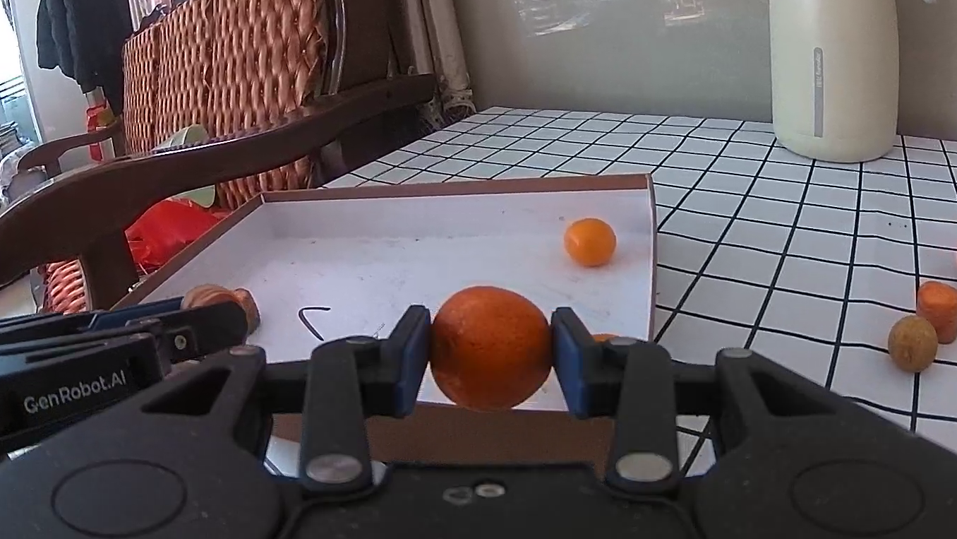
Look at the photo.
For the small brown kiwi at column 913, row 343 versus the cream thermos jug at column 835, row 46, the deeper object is the cream thermos jug.
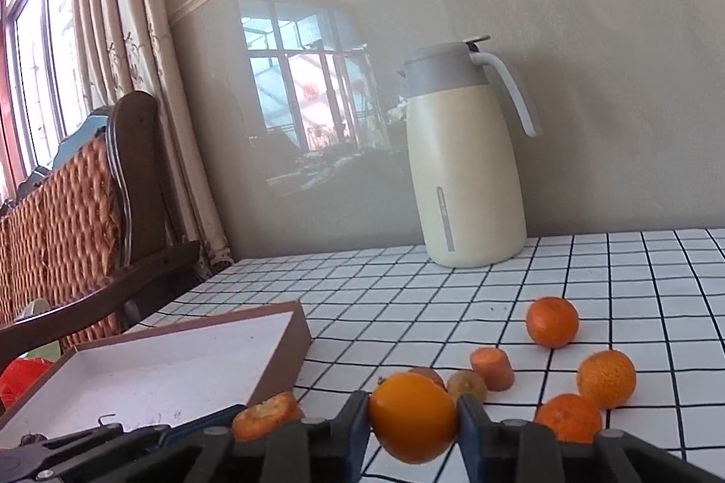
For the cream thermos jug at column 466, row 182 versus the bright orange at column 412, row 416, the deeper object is the cream thermos jug.
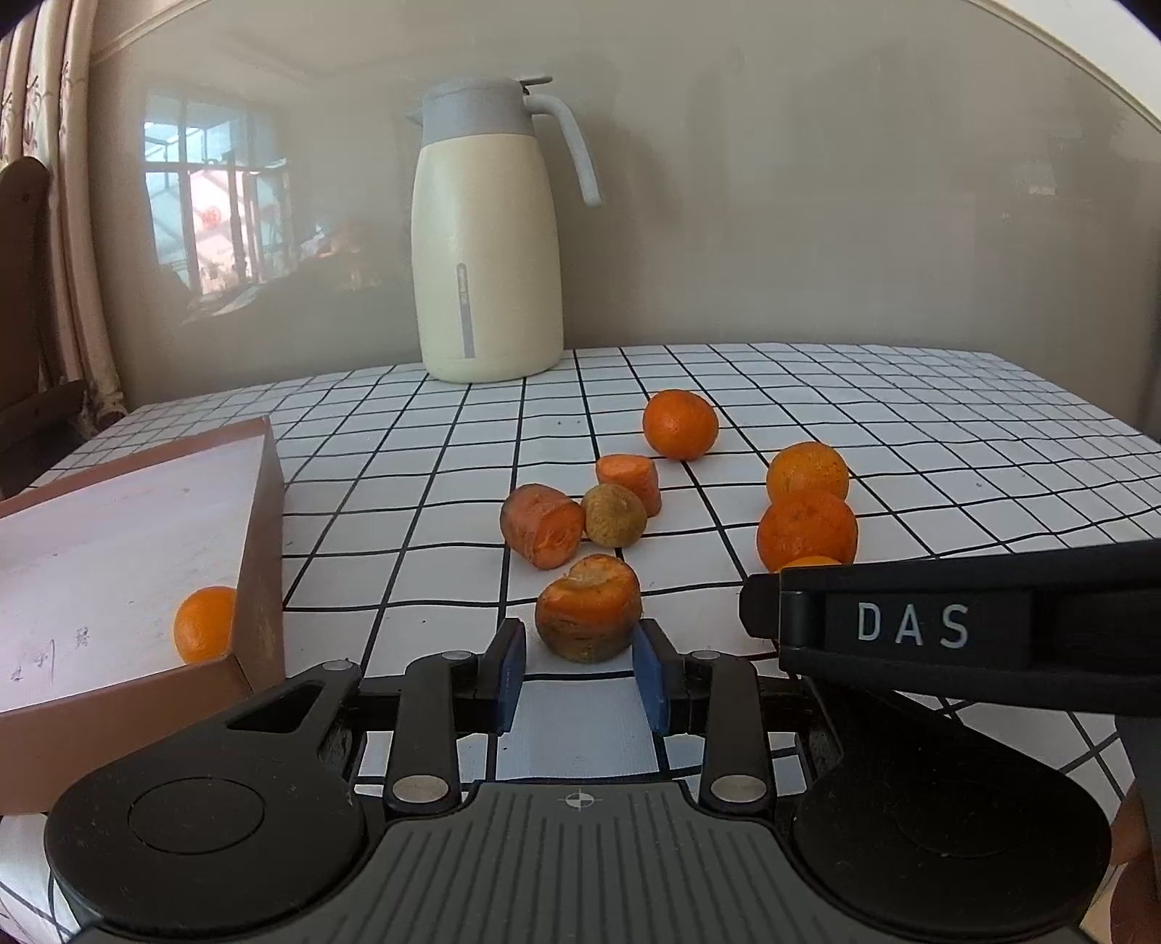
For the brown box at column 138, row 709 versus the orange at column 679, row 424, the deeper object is the orange.
